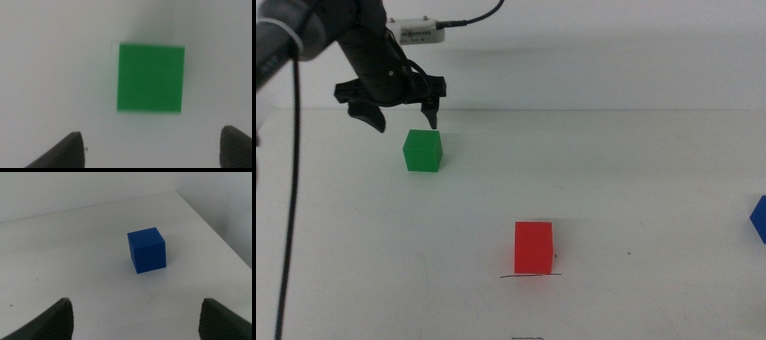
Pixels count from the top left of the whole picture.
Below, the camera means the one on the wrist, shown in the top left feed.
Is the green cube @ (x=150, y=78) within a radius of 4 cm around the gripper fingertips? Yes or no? no
